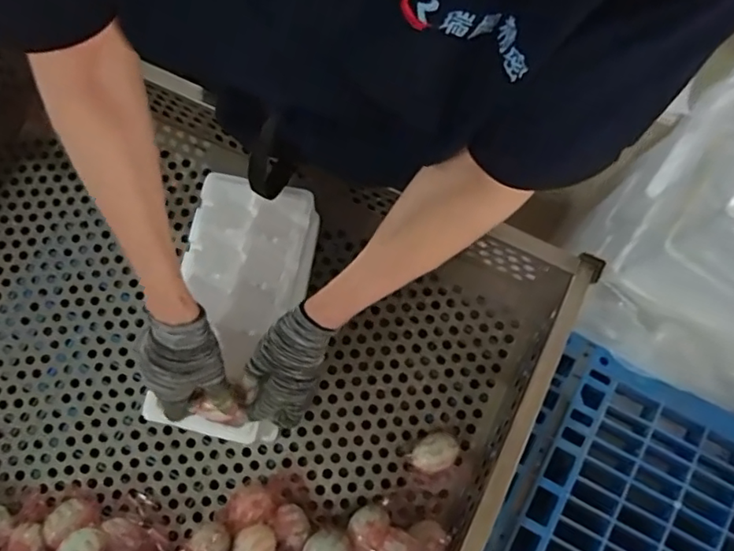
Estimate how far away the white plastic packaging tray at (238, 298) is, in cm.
62.6
